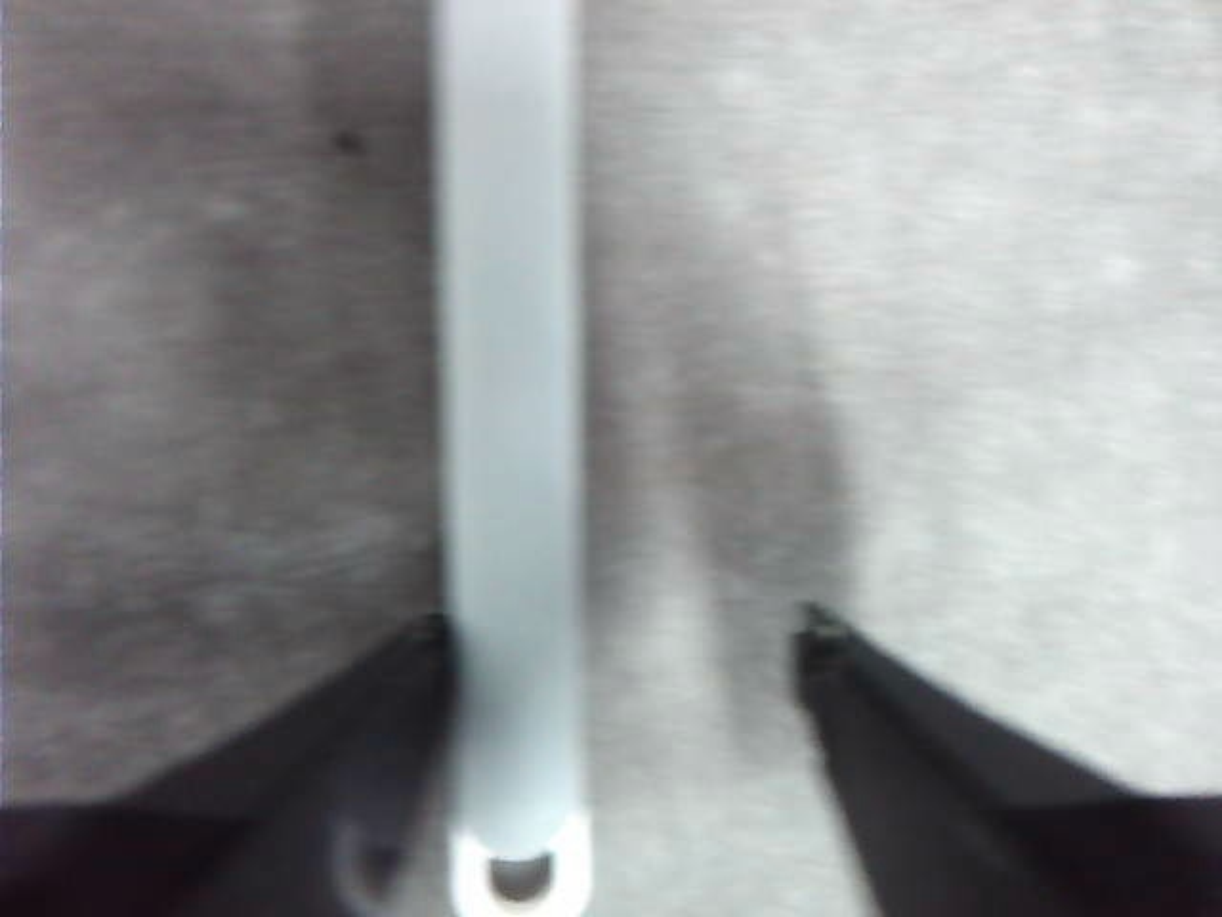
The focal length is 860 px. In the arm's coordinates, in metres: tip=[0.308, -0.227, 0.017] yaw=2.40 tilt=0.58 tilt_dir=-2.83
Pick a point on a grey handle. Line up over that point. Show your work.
Grey handle: pixel (506, 440)
Going straight down, the gripper lands at: (611, 632)
Offset right in the image ≈ -0.021 m
Offset up in the image ≈ 0.028 m
Image right, in the arm's axes = (cos(yaw), sin(yaw)) = (cos(2.40), sin(2.40)) = (-0.737, 0.675)
Image up, in the arm's axes = (-sin(yaw), cos(yaw)) = (-0.675, -0.737)
Move = offset right × image right + offset up × image up = -0.021 × (-0.737, 0.675) + 0.028 × (-0.675, -0.737) = (-0.003, -0.035) m
Goal = tip + move = (0.308, -0.227) + (-0.003, -0.035) = (0.305, -0.262) m
Length of the move = √((-0.003)² + (-0.035)²) = 0.035 m
Lined up to begin with (within 0.02 m)? 0.035 ≥ 0.02, so no
